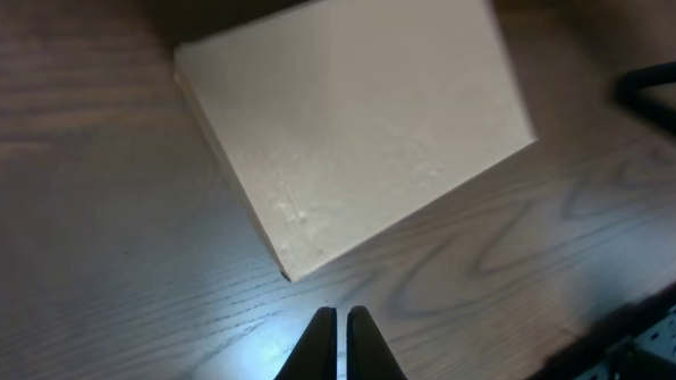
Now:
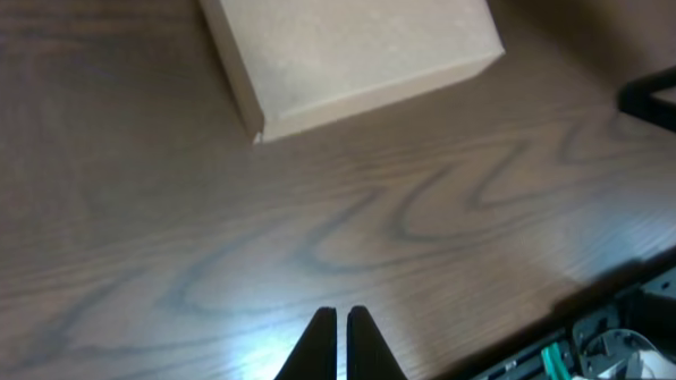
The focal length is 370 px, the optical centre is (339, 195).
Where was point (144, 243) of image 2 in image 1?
[133, 354]
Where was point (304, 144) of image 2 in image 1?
hidden
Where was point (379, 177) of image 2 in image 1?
[379, 257]
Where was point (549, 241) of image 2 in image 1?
[547, 299]
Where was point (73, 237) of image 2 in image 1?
[55, 358]
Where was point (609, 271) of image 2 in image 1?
[602, 321]
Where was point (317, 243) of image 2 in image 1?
hidden
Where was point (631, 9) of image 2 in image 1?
[651, 43]
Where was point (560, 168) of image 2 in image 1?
[564, 224]
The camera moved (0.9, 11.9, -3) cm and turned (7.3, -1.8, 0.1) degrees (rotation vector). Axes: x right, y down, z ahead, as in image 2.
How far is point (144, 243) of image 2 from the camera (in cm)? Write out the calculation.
Match in image 1: (133, 354)
Lens distortion: small
With the camera's turn undone = (133, 354) rotated by (-7.3, 1.8, -0.1) degrees = (135, 410)
Parallax in y = 410 - 243 = 167 px
Pixels from centre = 410 - 195 = 215 px
Depth = (focal length * move down - pixels from centre * move ahead) / parallax = (370 * 11.9 - 215 * (-3)) / 167 = (4403 - (-645)) / 167 = 5048 / 167 = 30.2 cm
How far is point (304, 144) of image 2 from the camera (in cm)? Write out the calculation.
Match in image 1: hidden, so can't triangulate
Estimated depth ~ 34.3 cm
